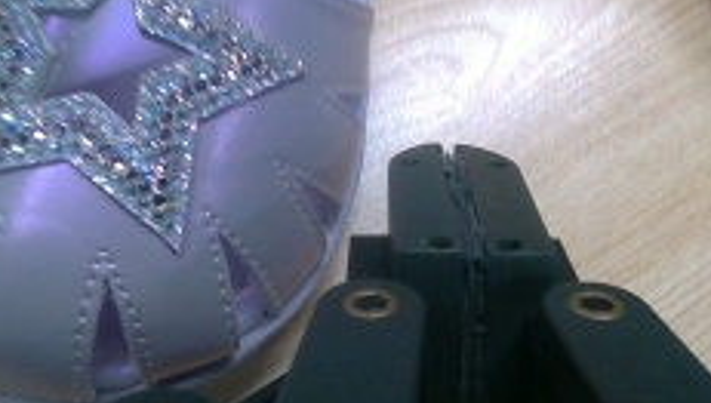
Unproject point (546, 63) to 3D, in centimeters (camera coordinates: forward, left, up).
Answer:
(15.7, -4.6, 3.3)

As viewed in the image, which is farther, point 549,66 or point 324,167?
point 549,66

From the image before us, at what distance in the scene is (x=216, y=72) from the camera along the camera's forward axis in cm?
9.9

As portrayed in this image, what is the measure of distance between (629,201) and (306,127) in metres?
0.083

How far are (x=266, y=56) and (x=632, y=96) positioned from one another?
3.85 inches

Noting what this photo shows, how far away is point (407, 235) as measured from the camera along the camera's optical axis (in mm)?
84

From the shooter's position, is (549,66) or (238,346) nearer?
(238,346)

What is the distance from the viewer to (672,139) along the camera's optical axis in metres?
0.155

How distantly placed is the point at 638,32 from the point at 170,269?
13.1 cm

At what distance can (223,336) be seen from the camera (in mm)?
99

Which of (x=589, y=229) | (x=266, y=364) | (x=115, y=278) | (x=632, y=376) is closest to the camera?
(x=632, y=376)

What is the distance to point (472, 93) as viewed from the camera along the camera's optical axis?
152 millimetres

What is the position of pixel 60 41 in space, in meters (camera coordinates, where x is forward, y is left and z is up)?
(0.095, 0.040, 0.022)

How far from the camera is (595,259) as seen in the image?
0.468 ft

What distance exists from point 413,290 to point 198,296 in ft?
0.111

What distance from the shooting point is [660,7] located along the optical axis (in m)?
0.167

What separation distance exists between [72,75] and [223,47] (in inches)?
0.82

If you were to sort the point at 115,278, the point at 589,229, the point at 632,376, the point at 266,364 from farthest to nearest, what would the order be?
the point at 589,229 > the point at 266,364 > the point at 115,278 > the point at 632,376

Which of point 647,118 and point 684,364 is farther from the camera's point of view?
point 647,118

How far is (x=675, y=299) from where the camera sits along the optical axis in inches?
5.58

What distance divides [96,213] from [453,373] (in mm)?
51

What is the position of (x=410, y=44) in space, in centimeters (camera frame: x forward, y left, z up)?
(15.4, -1.3, 3.6)

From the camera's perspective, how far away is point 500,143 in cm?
14.9
